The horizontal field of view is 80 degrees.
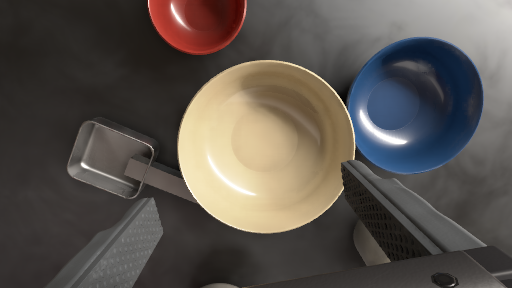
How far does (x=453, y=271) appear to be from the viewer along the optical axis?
0.063 meters

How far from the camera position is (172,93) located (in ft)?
0.992

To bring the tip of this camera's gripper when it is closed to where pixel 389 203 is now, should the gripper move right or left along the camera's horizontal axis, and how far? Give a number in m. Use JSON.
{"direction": "right", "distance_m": 0.055}

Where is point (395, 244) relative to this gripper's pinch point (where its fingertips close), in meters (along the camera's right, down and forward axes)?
(0.055, 0.004, -0.070)

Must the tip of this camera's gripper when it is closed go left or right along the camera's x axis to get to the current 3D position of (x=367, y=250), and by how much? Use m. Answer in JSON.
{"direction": "right", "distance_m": 0.109}

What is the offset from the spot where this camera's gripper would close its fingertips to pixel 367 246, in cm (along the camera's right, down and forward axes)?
(11.0, 6.6, 11.1)

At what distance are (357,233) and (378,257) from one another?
51mm

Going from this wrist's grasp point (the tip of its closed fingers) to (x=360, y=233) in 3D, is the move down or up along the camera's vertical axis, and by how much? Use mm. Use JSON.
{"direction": "down", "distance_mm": 59}

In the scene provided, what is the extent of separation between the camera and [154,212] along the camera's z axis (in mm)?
179

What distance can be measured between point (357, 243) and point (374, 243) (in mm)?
37

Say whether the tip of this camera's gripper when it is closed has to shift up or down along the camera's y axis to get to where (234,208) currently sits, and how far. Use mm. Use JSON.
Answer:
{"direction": "down", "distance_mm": 29}

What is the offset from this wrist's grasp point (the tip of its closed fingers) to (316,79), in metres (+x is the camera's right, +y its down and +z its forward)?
(0.052, -0.084, 0.065)

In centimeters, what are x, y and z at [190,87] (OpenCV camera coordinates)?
(-6.4, -5.5, 30.1)

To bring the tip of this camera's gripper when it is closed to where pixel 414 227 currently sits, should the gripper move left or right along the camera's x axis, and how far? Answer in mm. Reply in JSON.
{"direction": "right", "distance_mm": 55}

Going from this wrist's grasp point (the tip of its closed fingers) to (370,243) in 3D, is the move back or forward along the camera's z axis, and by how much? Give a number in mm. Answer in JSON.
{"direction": "forward", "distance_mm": 108}

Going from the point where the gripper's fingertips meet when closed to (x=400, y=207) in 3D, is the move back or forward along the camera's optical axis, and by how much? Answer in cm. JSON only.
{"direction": "back", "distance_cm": 7.0}

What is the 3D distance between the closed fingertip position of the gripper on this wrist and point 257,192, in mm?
128

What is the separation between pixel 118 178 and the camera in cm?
31.7

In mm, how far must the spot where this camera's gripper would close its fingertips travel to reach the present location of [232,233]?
168

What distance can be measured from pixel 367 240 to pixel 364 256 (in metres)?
0.017
